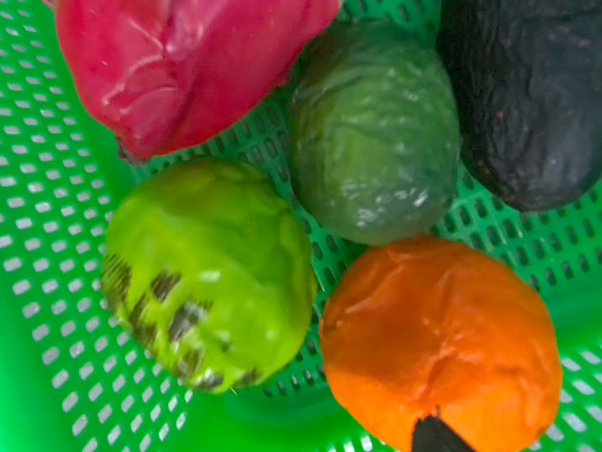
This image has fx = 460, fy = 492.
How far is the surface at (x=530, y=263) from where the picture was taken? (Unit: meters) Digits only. 0.214
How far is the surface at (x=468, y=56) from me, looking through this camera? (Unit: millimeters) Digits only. 168
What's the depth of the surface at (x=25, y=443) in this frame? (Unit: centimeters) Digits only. 11.7
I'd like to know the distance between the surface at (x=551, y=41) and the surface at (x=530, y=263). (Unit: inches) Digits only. 3.5
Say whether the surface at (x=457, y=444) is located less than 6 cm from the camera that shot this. no
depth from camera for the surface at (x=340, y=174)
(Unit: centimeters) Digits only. 14.9
